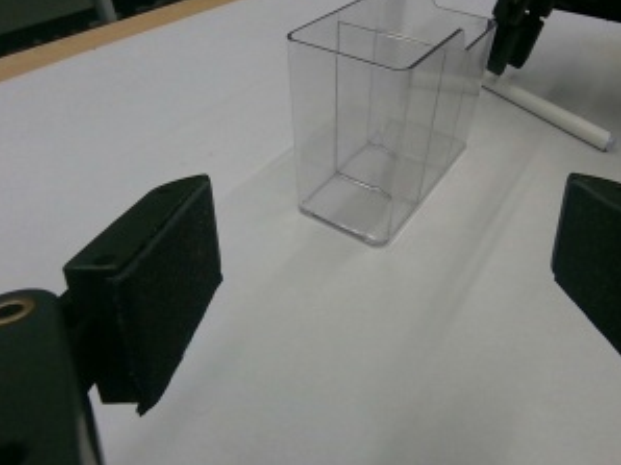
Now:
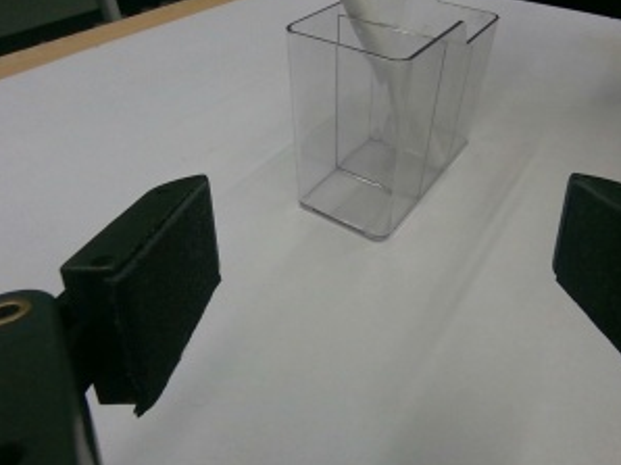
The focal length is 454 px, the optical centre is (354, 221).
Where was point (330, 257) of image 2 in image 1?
[330, 262]
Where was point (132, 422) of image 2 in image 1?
[134, 422]
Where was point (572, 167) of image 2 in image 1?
[570, 169]
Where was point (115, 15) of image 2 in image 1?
[111, 15]
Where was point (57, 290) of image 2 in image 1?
[60, 290]
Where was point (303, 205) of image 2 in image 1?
[302, 210]
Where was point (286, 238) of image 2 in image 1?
[286, 243]
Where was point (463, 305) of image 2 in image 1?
[462, 309]
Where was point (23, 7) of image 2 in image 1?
[20, 6]
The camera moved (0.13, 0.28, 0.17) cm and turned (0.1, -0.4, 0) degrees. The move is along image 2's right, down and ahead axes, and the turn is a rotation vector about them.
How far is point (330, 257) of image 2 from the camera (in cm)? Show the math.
In image 1: (330, 262)
Lens distortion: small
With the camera's turn undone = (330, 262) rotated by (-0.1, 0.4, 0) degrees = (333, 263)
Parallax in y = 263 − 257 = 6 px, too small to triangulate
Depth by eye ≈ 23.9 cm
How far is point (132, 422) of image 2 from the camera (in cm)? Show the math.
In image 1: (134, 422)
Lens distortion: small
With the camera's turn undone = (134, 422) rotated by (-0.1, 0.4, 0) degrees = (138, 422)
Parallax in x = 138 − 132 = 6 px, too small to triangulate
Depth by eye ≈ 17.3 cm
